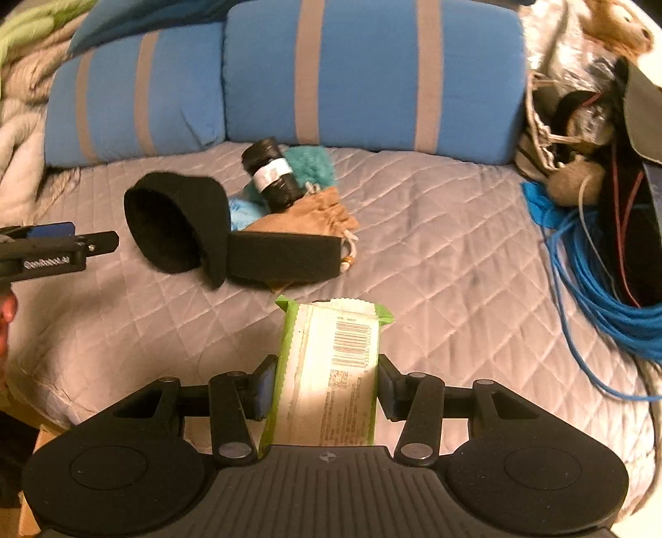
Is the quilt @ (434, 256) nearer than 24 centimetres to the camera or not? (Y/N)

N

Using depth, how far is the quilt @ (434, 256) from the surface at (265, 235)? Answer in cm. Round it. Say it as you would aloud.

nineteen centimetres

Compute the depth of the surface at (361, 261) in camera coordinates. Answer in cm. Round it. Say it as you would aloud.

thirty-four centimetres

